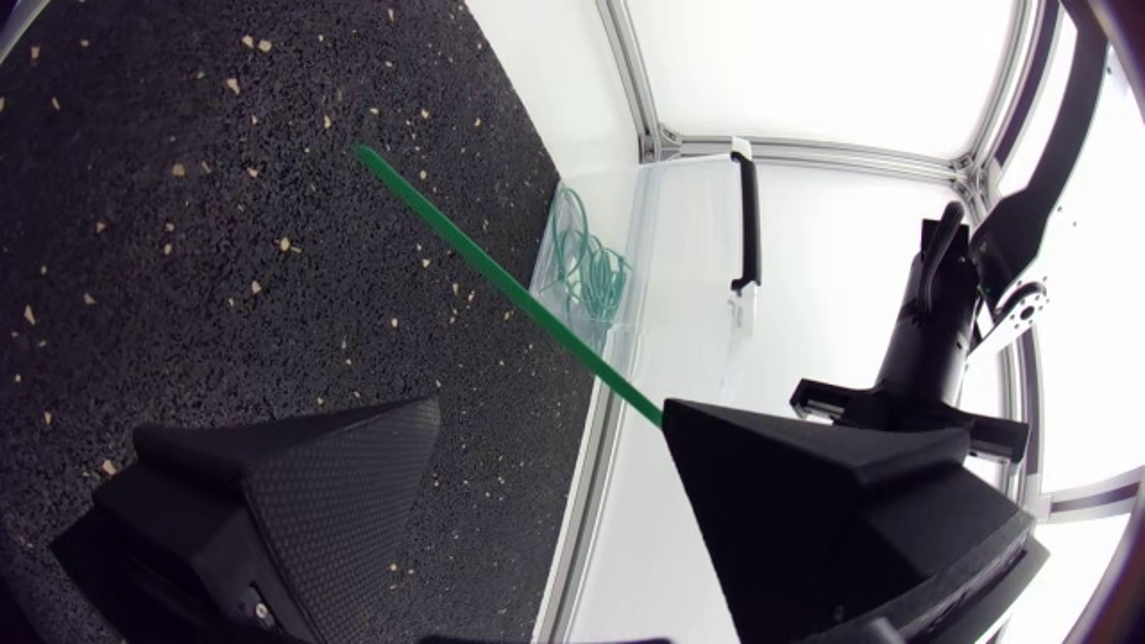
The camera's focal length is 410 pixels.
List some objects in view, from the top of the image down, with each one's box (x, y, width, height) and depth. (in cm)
clear plastic container: [530, 156, 212, 223], 31.1 cm
green cable: [540, 188, 92, 136], 31.9 cm

